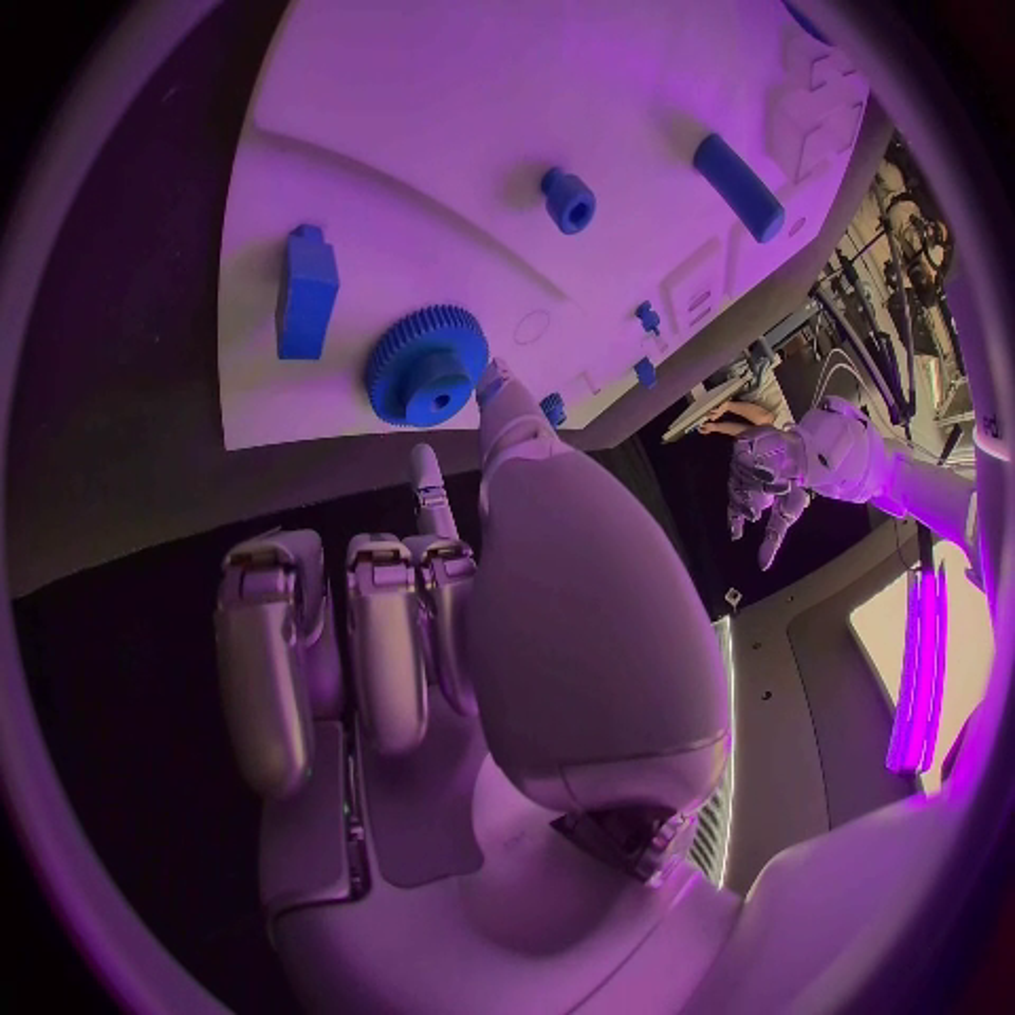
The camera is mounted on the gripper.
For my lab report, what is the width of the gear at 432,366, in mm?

About 54 millimeters

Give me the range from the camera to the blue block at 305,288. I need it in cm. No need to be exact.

About 5 centimeters

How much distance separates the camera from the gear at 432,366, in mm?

About 106 millimeters

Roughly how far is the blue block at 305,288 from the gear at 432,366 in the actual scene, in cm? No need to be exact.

About 6 centimeters

